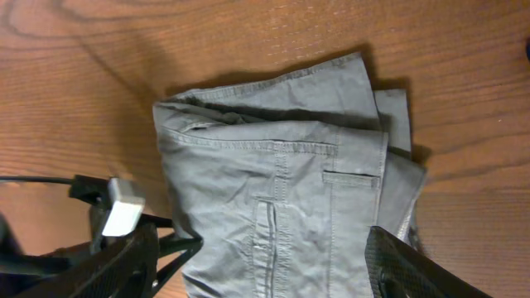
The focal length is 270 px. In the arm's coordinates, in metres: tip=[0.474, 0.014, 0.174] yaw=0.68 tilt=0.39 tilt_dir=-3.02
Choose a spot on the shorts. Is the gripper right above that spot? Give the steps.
Shorts: at (281, 199)
Going straight down, the gripper lands at: (321, 150)
Gap right in the picture ~ -0.037 m
Gap up in the picture ~ -0.055 m
Picture right, in the arm's axes = (cos(yaw), sin(yaw)) = (cos(0.68), sin(0.68)) = (0.778, 0.629)
Picture up, in the arm's axes = (-sin(yaw), cos(yaw)) = (-0.629, 0.778)
Move = gap right * picture right + gap up * picture up = -0.037 * (0.778, 0.629) + (-0.055) * (-0.629, 0.778) = (0.006, -0.066) m
Goal = tip + move = (0.474, 0.014) + (0.006, -0.066) = (0.480, -0.052) m
Length of the move = sqrt(0.006**2 + (-0.066)**2) = 0.066 m
Lined up (within 0.02 m)? 0.066 >= 0.02, so no
